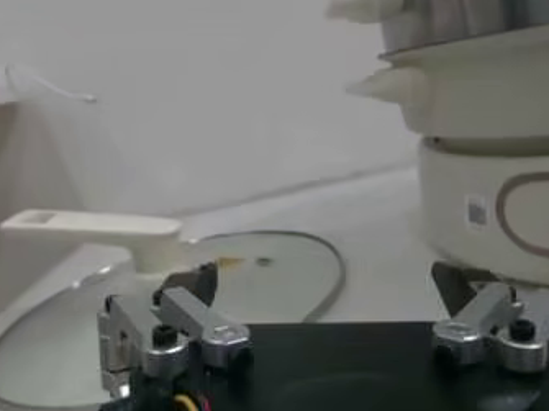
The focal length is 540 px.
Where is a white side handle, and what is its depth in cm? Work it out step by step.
Position in the image: (149, 236)
Endpoints: (3, 233), (179, 247)
Span in the image = sqrt((179 - 3)**2 + (247 - 233)**2) = 177 px
Physical span ~ 14.0 cm
Distance = focal length * physical span / span in the image = 540 * 14.0 / 177 = 42.7 cm
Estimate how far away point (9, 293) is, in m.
0.758
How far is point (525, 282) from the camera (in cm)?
33.0
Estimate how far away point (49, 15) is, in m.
0.700
